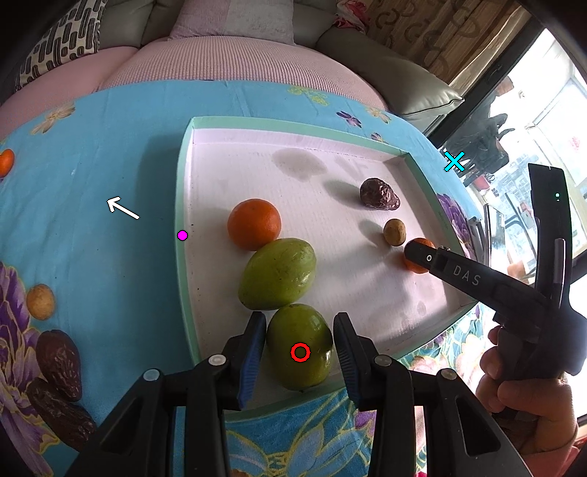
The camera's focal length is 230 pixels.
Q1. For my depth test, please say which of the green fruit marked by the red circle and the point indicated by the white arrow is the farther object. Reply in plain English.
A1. The point indicated by the white arrow is farther.

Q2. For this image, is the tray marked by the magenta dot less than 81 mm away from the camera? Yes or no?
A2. No.

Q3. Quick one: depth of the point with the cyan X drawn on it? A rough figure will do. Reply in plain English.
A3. Roughly 1112 mm from the viewpoint.

